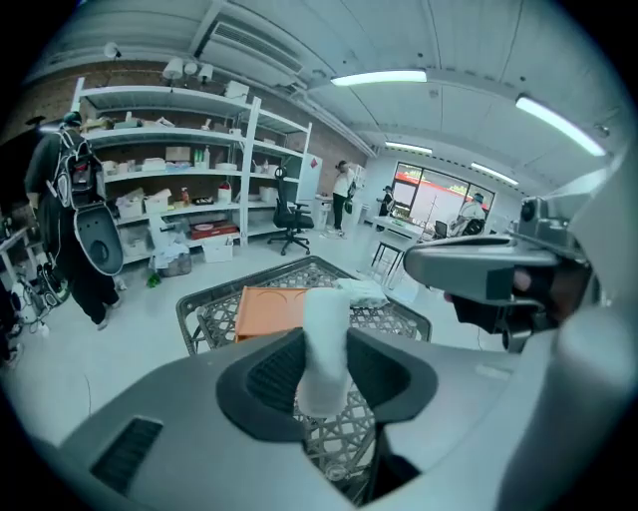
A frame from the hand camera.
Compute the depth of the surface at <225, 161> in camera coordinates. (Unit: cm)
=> 185.4 cm.
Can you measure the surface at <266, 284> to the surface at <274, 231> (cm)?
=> 211.4 cm.
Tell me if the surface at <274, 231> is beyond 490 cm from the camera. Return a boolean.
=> False
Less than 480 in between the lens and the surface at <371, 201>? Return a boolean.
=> True
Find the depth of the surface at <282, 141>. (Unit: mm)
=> 2358 mm.
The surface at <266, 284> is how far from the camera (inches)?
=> 20.5 in.
